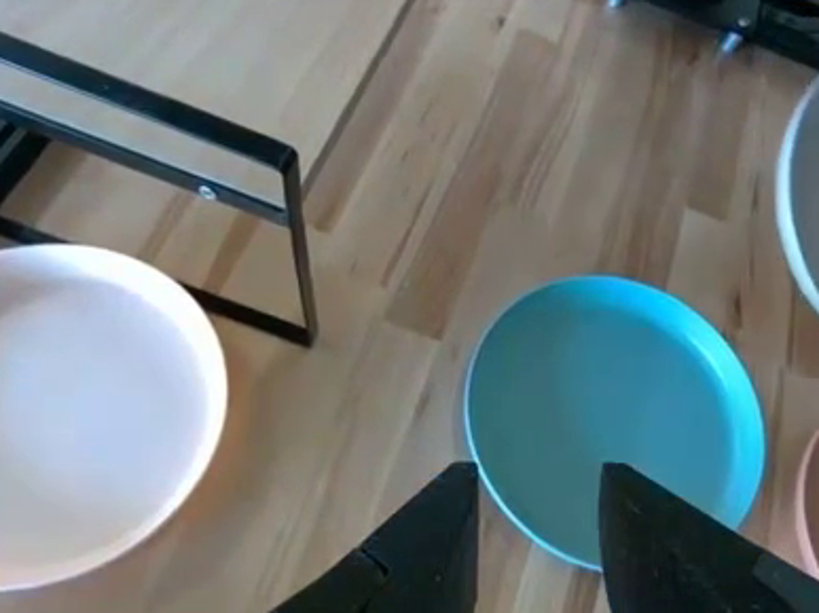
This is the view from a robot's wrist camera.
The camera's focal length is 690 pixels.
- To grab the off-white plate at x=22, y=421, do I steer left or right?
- In the photo, the off-white plate at x=22, y=421 is found to the left of the gripper.
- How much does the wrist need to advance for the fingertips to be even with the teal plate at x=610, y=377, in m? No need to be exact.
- Looking down the gripper's axis, the fingertips are behind the teal plate at x=610, y=377 by 0.32 metres.
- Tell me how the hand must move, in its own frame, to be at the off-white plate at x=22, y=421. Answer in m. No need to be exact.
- The fingertips will meet the off-white plate at x=22, y=421 after a gripper-frame move of 0.26 metres to the left, 0.09 metres down and 0.23 metres forward.
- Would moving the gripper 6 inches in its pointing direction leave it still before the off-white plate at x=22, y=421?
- Yes
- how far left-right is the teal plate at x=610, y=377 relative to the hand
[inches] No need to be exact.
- To line the gripper up with the teal plate at x=610, y=377, it needs to move 3 inches to the right.
